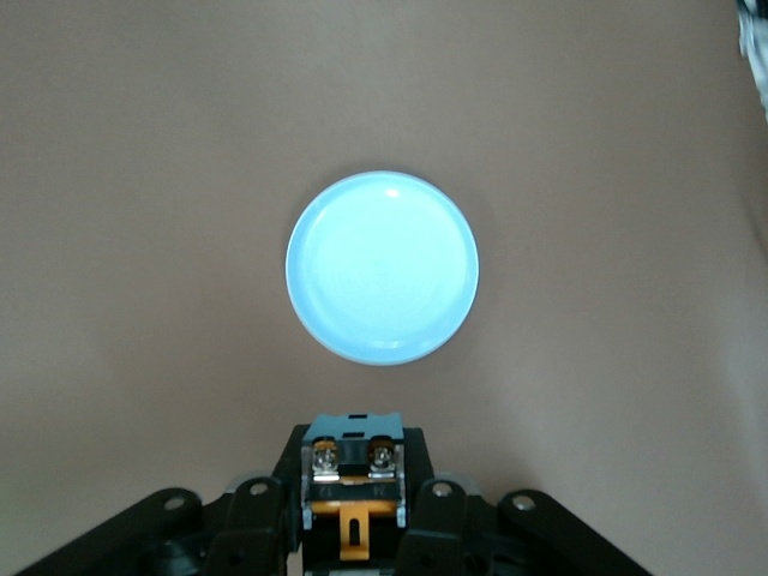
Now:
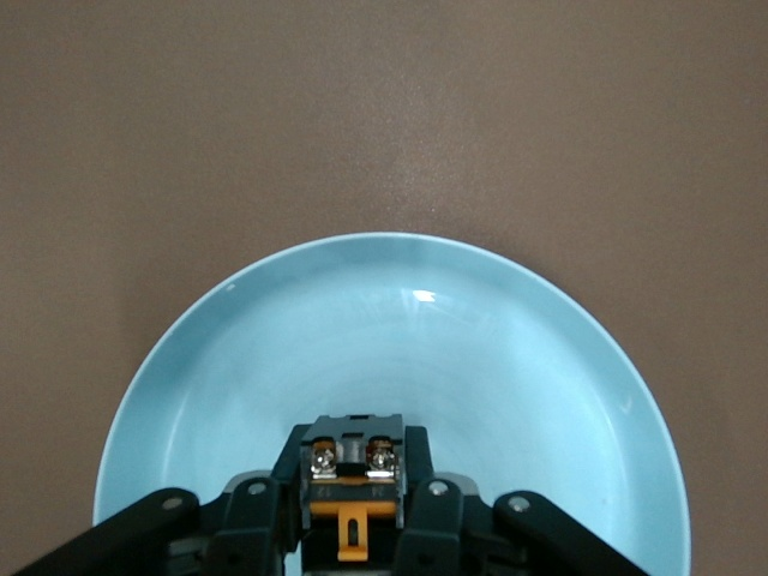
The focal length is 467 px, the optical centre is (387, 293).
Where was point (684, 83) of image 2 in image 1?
[447, 84]
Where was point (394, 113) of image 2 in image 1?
[343, 128]
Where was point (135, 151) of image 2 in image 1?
[251, 171]
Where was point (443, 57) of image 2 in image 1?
[355, 99]
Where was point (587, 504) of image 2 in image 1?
[447, 248]
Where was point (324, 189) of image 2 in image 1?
[326, 165]
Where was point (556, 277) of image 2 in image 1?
[419, 173]
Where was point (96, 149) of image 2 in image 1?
[236, 174]
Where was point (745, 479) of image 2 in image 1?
[500, 225]
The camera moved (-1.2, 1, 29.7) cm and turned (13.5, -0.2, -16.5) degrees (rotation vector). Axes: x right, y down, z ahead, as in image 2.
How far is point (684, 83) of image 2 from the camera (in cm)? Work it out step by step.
In image 1: (447, 84)
Lens distortion: small
With the camera's turn undone = (447, 84) rotated by (-13.5, 0.2, 16.5) degrees = (483, 228)
Parallax in x = 483 - 684 = -201 px
Pixels from centre = 483 - 387 = 96 px
Depth = (focal length * move right - pixels from centre * move ahead) / parallax = (467 * (-1.2) - 96 * 29.7) / (-201) = (-560.4 - 2851.2) / (-201) = -3411.6 / (-201) = 17.0 cm
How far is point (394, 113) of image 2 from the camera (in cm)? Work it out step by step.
In image 1: (343, 128)
Lens distortion: small
With the camera's turn undone = (343, 128) rotated by (-13.5, 0.2, 16.5) degrees = (378, 238)
Parallax in y = 238 - 113 = 125 px
Pixels from centre = 238 - 293 = -55 px
Depth = (focal length * move down - pixels from centre * move ahead) / parallax = (467 * 1 - (-55) * 29.7) / 125 = (467 - (-1633.5)) / 125 = 2100.5 / 125 = 16.8 cm
